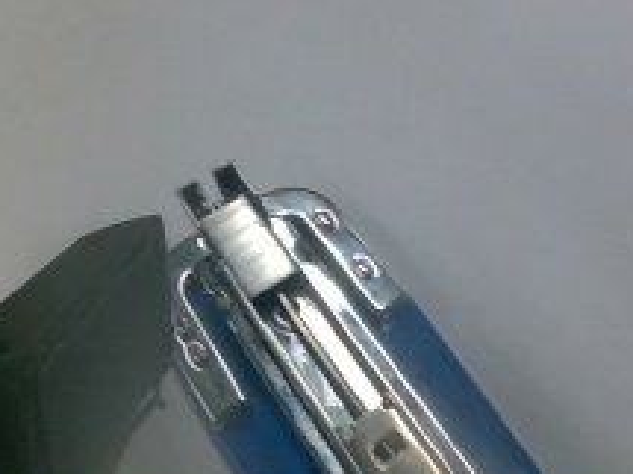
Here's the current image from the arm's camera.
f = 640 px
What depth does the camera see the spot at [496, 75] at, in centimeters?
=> ~20.6 centimeters.
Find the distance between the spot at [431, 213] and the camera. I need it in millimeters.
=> ~183 millimeters.
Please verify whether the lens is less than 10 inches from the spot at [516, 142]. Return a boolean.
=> True
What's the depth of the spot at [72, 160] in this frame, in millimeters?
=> ~211 millimeters.
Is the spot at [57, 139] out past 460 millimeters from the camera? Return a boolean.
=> False
